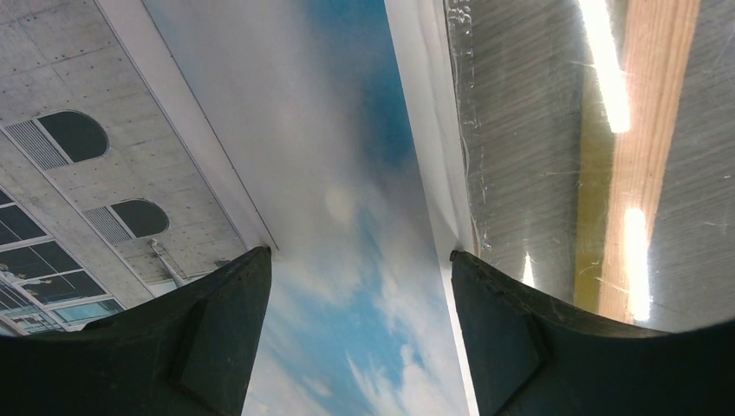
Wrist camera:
Q: From where this photo was taken, how far away is the spot at (x=455, y=379)?
A: 21.1 centimeters
Q: From where this photo was taken, how far away is the spot at (x=637, y=251)?
A: 15.1 centimeters
Q: From where this photo was taken, how far away is the spot at (x=588, y=287)?
A: 16.1 centimeters
Q: From where this photo was taken, how far away is the spot at (x=560, y=345)?
A: 6.6 centimeters
Q: From where this photo was taken, how far away is the spot at (x=188, y=381)?
A: 7.9 centimeters
Q: From where this photo was taken, how far away is the spot at (x=605, y=255)?
A: 15.0 centimeters
Q: At what distance from the camera does the spot at (x=267, y=392) appear?
A: 22.2 centimeters
